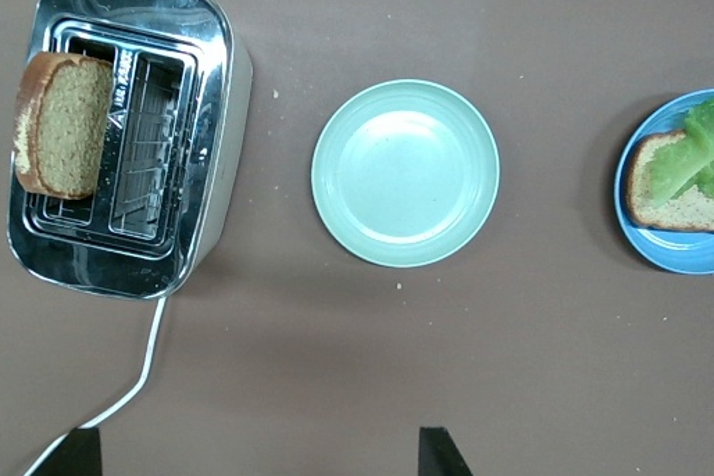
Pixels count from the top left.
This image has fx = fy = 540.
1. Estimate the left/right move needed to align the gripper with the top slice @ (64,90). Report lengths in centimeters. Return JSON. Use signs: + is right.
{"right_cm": -15.1}
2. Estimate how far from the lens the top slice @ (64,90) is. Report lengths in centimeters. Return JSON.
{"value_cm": 37.3}
